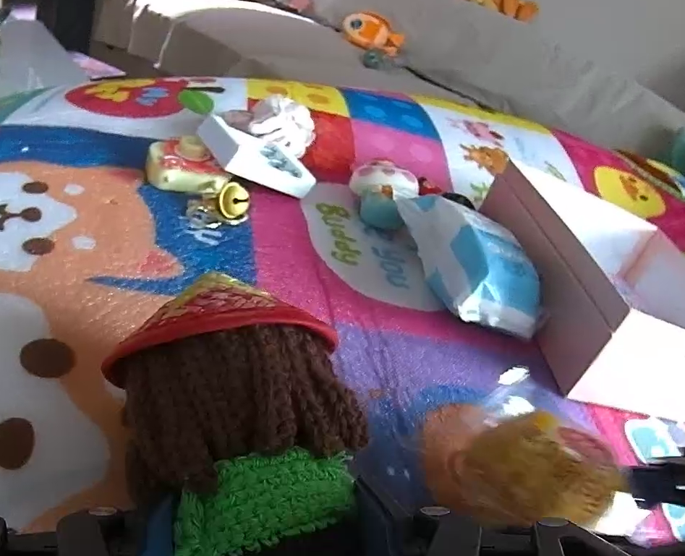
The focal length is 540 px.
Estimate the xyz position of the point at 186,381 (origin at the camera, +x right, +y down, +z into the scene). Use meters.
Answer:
(-0.038, 0.025, 0.127)

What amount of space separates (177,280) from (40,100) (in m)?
0.282

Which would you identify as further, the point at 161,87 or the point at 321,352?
the point at 161,87

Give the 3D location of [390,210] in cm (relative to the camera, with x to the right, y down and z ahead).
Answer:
(3.3, -4.6, 36.6)

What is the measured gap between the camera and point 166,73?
4.631 feet

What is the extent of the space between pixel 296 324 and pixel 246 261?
0.147 m

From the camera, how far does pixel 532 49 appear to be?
4.236 feet

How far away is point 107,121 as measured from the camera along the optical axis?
381mm

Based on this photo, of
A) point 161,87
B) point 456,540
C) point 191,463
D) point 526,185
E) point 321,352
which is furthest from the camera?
point 161,87

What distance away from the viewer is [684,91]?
1162 mm

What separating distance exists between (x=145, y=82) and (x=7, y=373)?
371 millimetres

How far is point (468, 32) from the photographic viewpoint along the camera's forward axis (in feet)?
4.663

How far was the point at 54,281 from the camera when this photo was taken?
222 millimetres

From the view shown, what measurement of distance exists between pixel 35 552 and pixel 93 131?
0.355 meters

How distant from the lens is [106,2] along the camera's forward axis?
1.731 meters

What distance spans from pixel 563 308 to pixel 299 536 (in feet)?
0.842

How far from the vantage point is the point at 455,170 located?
51.1 centimetres

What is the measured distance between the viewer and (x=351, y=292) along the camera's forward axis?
300mm

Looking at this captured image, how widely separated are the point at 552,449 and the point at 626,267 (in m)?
0.384

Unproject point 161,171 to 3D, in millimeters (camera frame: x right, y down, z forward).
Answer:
(-109, -68, 315)

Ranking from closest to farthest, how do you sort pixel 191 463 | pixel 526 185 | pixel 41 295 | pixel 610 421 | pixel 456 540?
pixel 456 540 < pixel 191 463 < pixel 41 295 < pixel 610 421 < pixel 526 185

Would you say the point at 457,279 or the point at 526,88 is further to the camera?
the point at 526,88

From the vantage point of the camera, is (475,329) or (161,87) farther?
(161,87)
